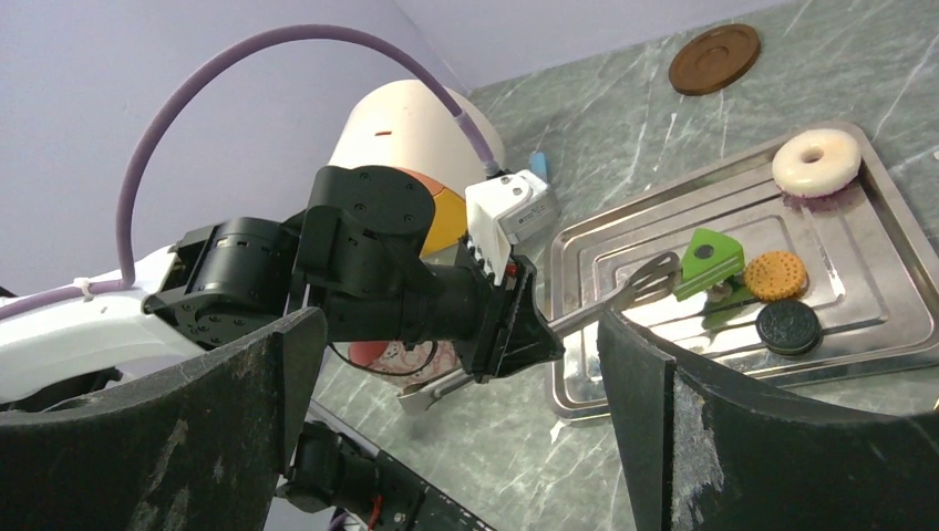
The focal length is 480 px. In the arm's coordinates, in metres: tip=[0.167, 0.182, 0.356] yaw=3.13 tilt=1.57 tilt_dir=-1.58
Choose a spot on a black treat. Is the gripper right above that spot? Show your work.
Black treat: at (787, 320)
Spot straight below the gripper: (758, 522)
Error right in the image ≈ 0.077 m
Error up in the image ≈ 0.141 m
Image right, in the arm's axes = (cos(yaw), sin(yaw)) = (cos(3.13), sin(3.13)) = (-1.000, 0.012)
Image up, in the arm's axes = (-sin(yaw), cos(yaw)) = (-0.012, -1.000)
Move = error right × image right + error up × image up = 0.077 × (-1.000, 0.012) + 0.141 × (-0.012, -1.000) = (-0.079, -0.140) m
Target = tip + move = (0.167, 0.182) + (-0.079, -0.140) = (0.088, 0.042) m
Distance to move = √((-0.079)² + (-0.140)²) = 0.161 m
Lined up (within 0.02 m)? 0.161 ≥ 0.02, so no
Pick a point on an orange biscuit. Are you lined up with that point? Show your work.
Orange biscuit: at (774, 273)
Spot straight below the gripper: (758, 522)
Error right in the image ≈ 0.084 m
Error up in the image ≈ 0.188 m
Image right, in the arm's axes = (cos(yaw), sin(yaw)) = (cos(3.13), sin(3.13)) = (-1.000, 0.012)
Image up, in the arm's axes = (-sin(yaw), cos(yaw)) = (-0.012, -1.000)
Move = error right × image right + error up × image up = 0.084 × (-1.000, 0.012) + 0.188 × (-0.012, -1.000) = (-0.086, -0.187) m
Target = tip + move = (0.167, 0.182) + (-0.086, -0.187) = (0.081, -0.005) m
Distance to move = √((-0.086)² + (-0.187)²) = 0.206 m
Lined up (within 0.02 m)? 0.206 ≥ 0.02, so no
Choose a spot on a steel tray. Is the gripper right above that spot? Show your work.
Steel tray: at (852, 232)
Spot straight below the gripper: (758, 522)
Error right in the image ≈ 0.152 m
Error up in the image ≈ 0.209 m
Image right, in the arm's axes = (cos(yaw), sin(yaw)) = (cos(3.13), sin(3.13)) = (-1.000, 0.012)
Image up, in the arm's axes = (-sin(yaw), cos(yaw)) = (-0.012, -1.000)
Move = error right × image right + error up × image up = 0.152 × (-1.000, 0.012) + 0.209 × (-0.012, -1.000) = (-0.155, -0.207) m
Target = tip + move = (0.167, 0.182) + (-0.155, -0.207) = (0.012, -0.025) m
Distance to move = √((-0.155)² + (-0.207)²) = 0.259 m
Lined up (within 0.02 m)? 0.259 ≥ 0.02, so no
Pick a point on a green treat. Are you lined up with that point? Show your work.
Green treat: at (712, 262)
Spot straight below the gripper: (758, 522)
Error right in the image ≈ 0.044 m (as if seen from straight overhead; perspective puts the point's pixel left of the landing spot)
Error up in the image ≈ 0.191 m
Image right, in the arm's axes = (cos(yaw), sin(yaw)) = (cos(3.13), sin(3.13)) = (-1.000, 0.012)
Image up, in the arm's axes = (-sin(yaw), cos(yaw)) = (-0.012, -1.000)
Move = error right × image right + error up × image up = 0.044 × (-1.000, 0.012) + 0.191 × (-0.012, -1.000) = (-0.046, -0.190) m
Target = tip + move = (0.167, 0.182) + (-0.046, -0.190) = (0.121, -0.008) m
Distance to move = √((-0.046)² + (-0.190)²) = 0.195 m
Lined up (within 0.02 m)? 0.195 ≥ 0.02, so no
